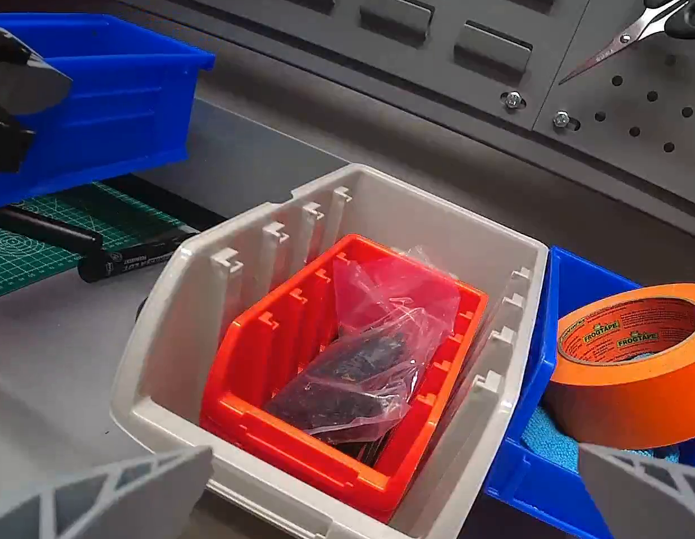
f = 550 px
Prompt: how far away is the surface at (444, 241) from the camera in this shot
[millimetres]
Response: 380 mm, roughly.

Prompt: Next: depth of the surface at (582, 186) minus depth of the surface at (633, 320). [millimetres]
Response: Close to 77 mm.

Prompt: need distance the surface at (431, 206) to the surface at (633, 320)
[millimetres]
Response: It's about 153 mm.

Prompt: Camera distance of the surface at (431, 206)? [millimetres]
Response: The depth is 378 mm.

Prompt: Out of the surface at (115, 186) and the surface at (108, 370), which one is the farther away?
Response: It's the surface at (115, 186).

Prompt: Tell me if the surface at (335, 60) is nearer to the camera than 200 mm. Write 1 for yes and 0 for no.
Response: 0

